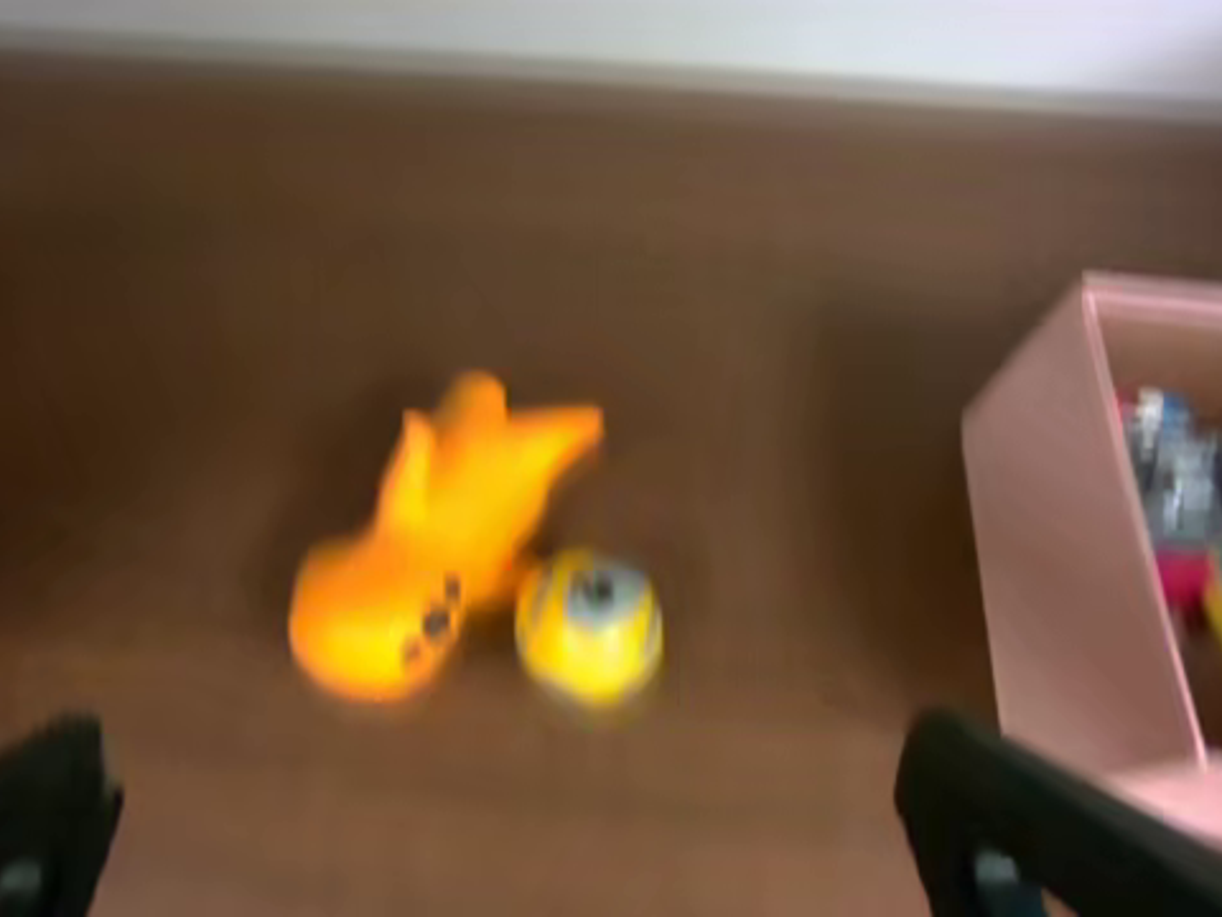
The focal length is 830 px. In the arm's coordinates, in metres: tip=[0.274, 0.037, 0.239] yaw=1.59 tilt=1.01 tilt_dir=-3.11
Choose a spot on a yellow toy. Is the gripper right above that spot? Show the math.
Yellow toy: at (589, 607)
Spot straight below the gripper: (517, 903)
Error right in the image ≈ 0.027 m
Error up in the image ≈ 0.096 m
Image right, in the arm's axes = (cos(yaw), sin(yaw)) = (cos(1.59), sin(1.59)) = (-0.019, 1.000)
Image up, in the arm's axes = (-sin(yaw), cos(yaw)) = (-1.000, -0.019)
Move = error right × image right + error up × image up = 0.027 × (-0.019, 1.000) + 0.096 × (-1.000, -0.019) = (-0.097, 0.025) m
Goal = tip + move = (0.274, 0.037) + (-0.097, 0.025) = (0.177, 0.062) m
Distance to move = √((-0.097)² + 0.025²) = 0.100 m
Lined up (within 0.02 m)? 0.100 ≥ 0.02, so no
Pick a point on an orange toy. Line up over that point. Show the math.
Orange toy: at (390, 582)
Spot straight below the gripper: (517, 903)
Error right in the image ≈ -0.048 m
Error up in the image ≈ 0.103 m
Image right, in the arm's axes = (cos(yaw), sin(yaw)) = (cos(1.59), sin(1.59)) = (-0.019, 1.000)
Image up, in the arm's axes = (-sin(yaw), cos(yaw)) = (-1.000, -0.019)
Move = error right × image right + error up × image up = -0.048 × (-0.019, 1.000) + 0.103 × (-1.000, -0.019) = (-0.102, -0.050) m
Goal = tip + move = (0.274, 0.037) + (-0.102, -0.050) = (0.172, -0.013) m
Distance to move = √((-0.102)² + (-0.050)²) = 0.114 m
Lined up to begin with (within 0.02 m)? 0.114 ≥ 0.02, so no
